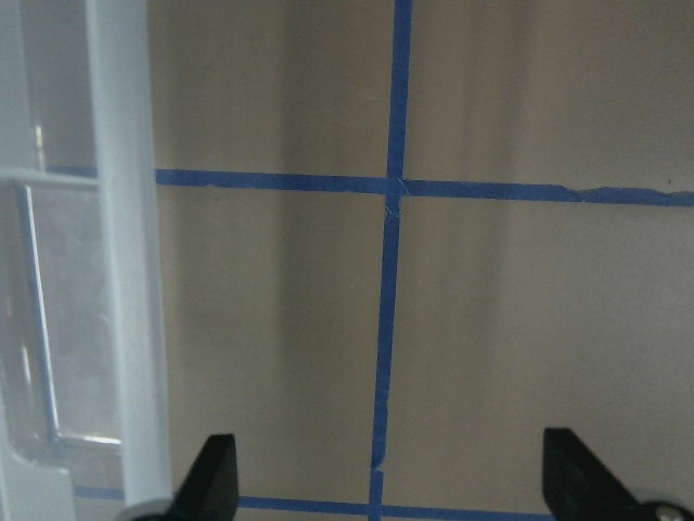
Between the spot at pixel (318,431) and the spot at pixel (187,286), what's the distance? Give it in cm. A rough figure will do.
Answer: 14
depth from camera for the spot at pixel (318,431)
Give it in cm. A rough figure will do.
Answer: 36
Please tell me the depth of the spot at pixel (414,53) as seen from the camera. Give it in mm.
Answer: 295
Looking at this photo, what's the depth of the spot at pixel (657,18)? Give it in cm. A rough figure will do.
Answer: 28
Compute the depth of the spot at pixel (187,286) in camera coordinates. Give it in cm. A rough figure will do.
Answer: 34
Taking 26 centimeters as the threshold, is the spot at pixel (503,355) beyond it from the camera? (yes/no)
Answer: Yes
